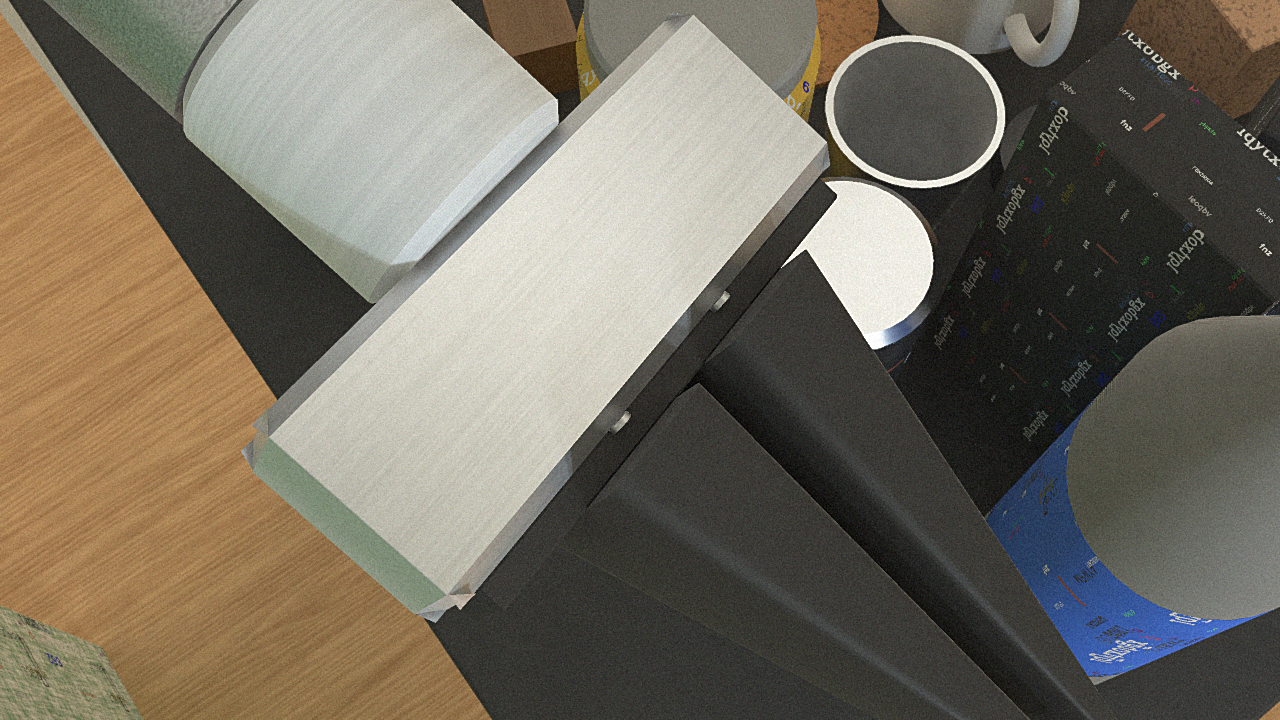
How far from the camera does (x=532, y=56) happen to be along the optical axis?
1.849 ft

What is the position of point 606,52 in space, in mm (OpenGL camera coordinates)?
(-11, 104, -429)

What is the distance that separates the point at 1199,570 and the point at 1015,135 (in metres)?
0.287

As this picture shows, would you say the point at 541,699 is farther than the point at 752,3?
Yes

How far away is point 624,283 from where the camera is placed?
0.782 feet

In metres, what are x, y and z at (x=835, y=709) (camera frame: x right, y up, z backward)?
(0.075, -0.135, -0.488)

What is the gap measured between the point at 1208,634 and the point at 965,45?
0.318m

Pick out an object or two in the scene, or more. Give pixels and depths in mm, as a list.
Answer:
- box (1109, 238): 396 mm

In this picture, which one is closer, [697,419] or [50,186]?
[697,419]

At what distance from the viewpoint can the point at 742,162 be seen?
0.257m

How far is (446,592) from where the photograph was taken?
0.208 metres

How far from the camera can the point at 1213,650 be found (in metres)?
0.495

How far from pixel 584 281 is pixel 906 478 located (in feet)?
0.238

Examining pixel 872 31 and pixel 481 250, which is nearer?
pixel 481 250

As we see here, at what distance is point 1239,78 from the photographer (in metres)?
0.540

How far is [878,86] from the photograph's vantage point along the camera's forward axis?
0.528 meters

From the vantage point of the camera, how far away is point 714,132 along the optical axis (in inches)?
10.12

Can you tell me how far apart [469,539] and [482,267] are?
0.162ft
